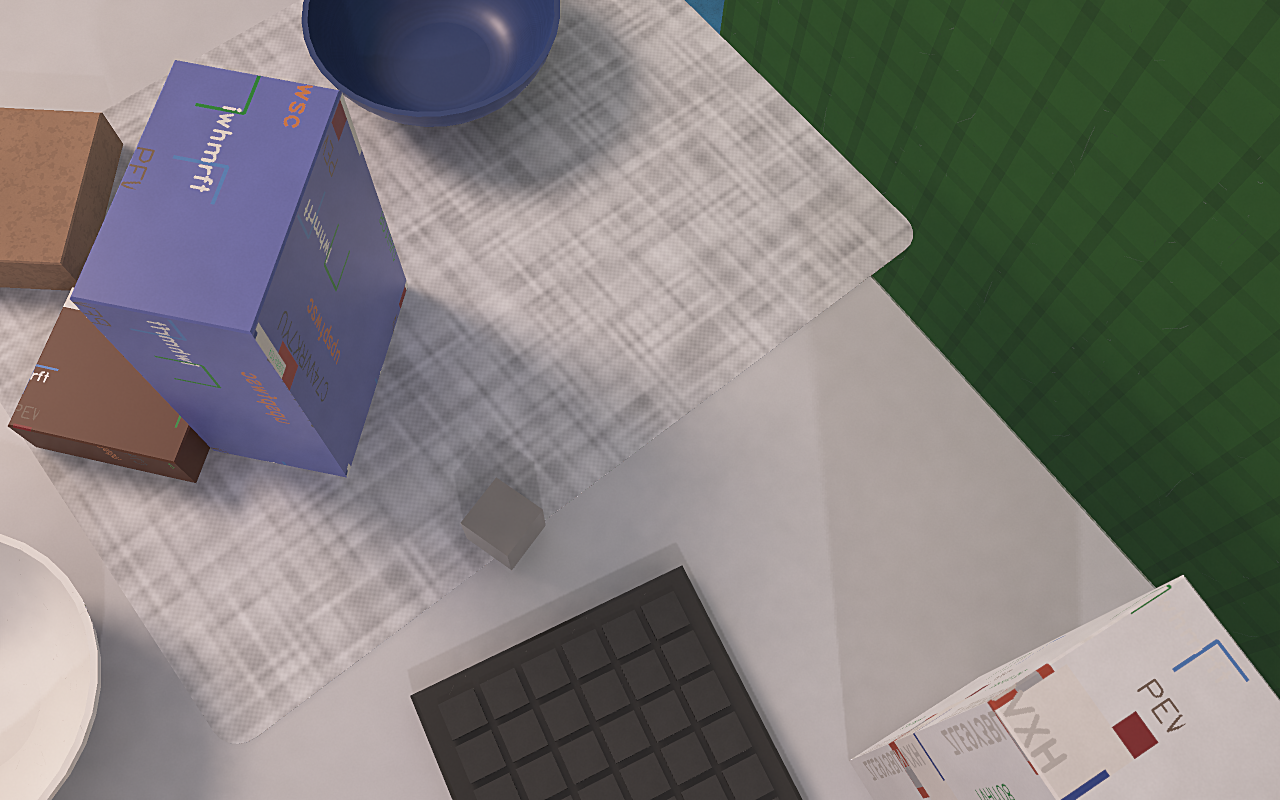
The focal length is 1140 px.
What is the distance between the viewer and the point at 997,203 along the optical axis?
0.964 metres

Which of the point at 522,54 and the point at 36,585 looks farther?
the point at 522,54

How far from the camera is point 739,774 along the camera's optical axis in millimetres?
470

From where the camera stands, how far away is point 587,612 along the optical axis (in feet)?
1.633

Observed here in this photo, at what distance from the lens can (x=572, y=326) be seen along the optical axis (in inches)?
22.19

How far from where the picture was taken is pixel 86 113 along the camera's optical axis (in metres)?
0.569

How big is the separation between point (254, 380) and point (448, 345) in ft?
0.458

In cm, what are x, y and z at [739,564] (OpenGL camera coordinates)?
(4.6, -7.5, -52.1)

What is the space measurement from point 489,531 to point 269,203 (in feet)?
0.558

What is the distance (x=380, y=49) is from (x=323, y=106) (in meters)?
0.214

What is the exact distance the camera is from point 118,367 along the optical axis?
517 mm

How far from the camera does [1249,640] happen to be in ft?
3.334

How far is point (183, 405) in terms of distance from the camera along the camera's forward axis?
18.78 inches

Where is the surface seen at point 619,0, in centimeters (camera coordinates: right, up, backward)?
(-1.2, 22.5, -64.1)

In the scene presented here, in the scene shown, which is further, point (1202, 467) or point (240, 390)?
point (1202, 467)

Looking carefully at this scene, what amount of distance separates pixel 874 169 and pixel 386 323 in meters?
0.676

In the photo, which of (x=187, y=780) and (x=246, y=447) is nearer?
(x=187, y=780)

